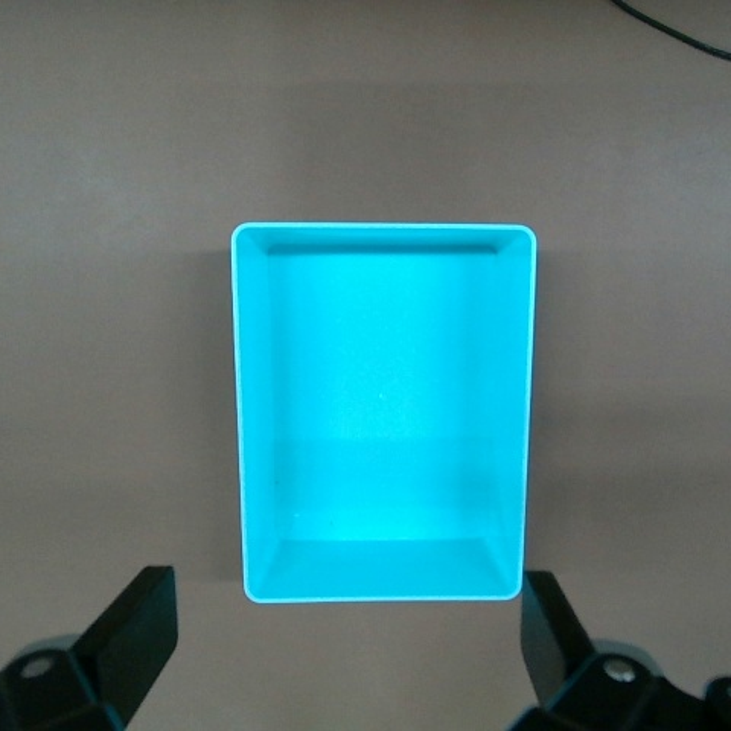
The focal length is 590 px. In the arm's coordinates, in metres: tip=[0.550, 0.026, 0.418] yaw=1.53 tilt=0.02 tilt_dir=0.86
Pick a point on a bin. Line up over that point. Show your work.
Bin: at (245, 411)
Where the gripper would land: (373, 375)
Error right in the image ≈ -0.101 m
Error up in the image ≈ -0.014 m
Image right, in the arm's axes = (cos(yaw), sin(yaw)) = (cos(1.53), sin(1.53)) = (0.041, 0.999)
Image up, in the arm's axes = (-sin(yaw), cos(yaw)) = (-0.999, 0.041)
Move = error right · image right + error up · image up = -0.101 · (0.041, 0.999) + (-0.014) · (-0.999, 0.041) = (0.010, -0.101) m
Target = tip + move = (0.550, 0.026) + (0.010, -0.101) = (0.560, -0.075) m
Distance to move = √(0.010² + (-0.101)²) = 0.101 m
Lined up before the move (within 0.02 m)? 0.101 ≥ 0.02, so no
